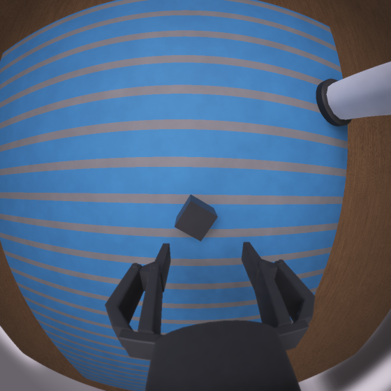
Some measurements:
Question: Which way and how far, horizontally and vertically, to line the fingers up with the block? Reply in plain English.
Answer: Shift 1.0 centimeters to the left and 0.7 centimeters up.

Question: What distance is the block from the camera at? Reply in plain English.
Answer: I'd estimate 23.3 centimeters.

